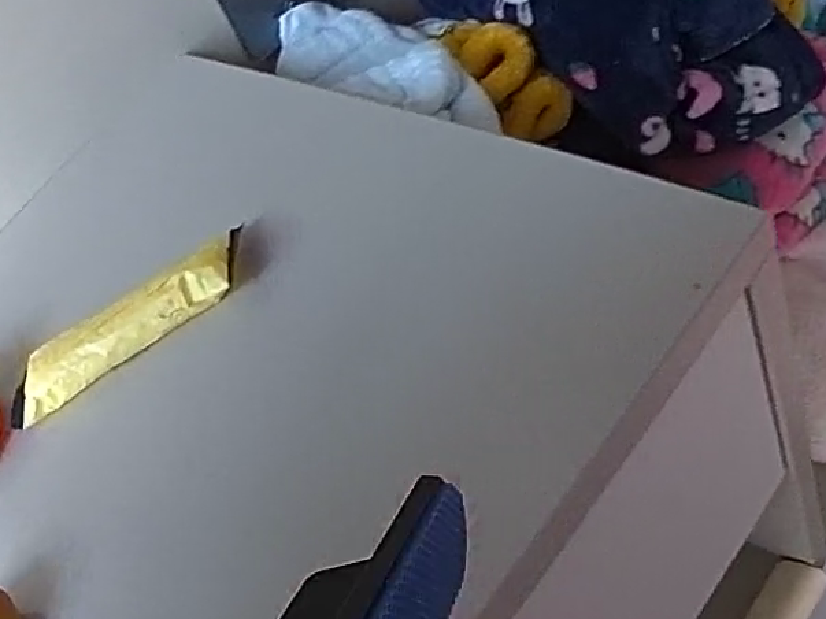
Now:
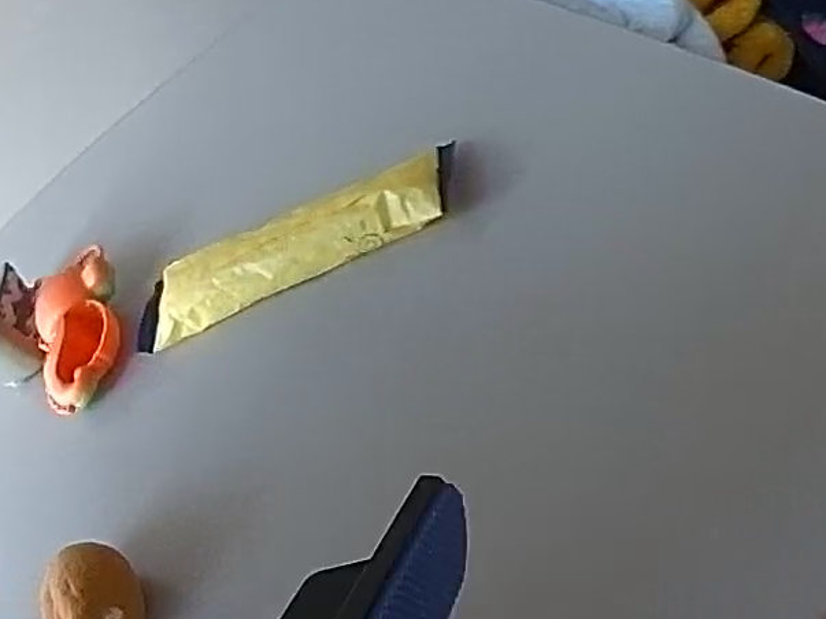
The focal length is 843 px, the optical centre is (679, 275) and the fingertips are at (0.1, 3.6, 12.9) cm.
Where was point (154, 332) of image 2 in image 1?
[22, 411]
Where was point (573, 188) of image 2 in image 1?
[334, 252]
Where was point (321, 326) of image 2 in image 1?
[149, 396]
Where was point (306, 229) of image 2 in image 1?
[129, 311]
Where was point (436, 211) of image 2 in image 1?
[225, 285]
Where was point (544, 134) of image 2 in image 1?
[318, 209]
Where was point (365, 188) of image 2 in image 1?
[172, 271]
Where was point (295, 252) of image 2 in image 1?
[121, 331]
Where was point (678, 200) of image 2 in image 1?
[414, 252]
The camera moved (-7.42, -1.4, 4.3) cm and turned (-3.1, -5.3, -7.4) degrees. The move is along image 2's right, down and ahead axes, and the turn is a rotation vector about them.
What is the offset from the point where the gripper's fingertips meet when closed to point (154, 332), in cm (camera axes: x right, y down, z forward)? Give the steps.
Same point in image 1: (22, 411)
Lens distortion: too large to triangulate
Estimated depth ~ 29.2 cm
Right of the camera ~ -21.2 cm
Down from the camera ~ 2.3 cm
Offset = (right, down, depth) - fingertips = (-21.2, 2.3, 29.2) - (0.1, 3.6, 12.9) = (-21.3, -1.3, 16.3) cm
Is that point where the fingertips would close? no
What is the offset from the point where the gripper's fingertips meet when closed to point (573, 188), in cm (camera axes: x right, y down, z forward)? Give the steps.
Same point in image 1: (334, 252)
Lens distortion: too large to triangulate
Estimated depth ~ 30.9 cm
Right of the camera = (x - centre x) * depth / focal length = (573 - 679) * 30.9 / 843 = -3.9 cm
Down from the camera = (y - centre y) * depth / focal length = (188 - 275) * 30.9 / 843 = -3.2 cm
Offset = (right, down, depth) - fingertips = (-3.9, -3.2, 30.9) - (0.1, 3.6, 12.9) = (-4.0, -6.8, 18.0) cm
Is that point where the fingertips would close? no
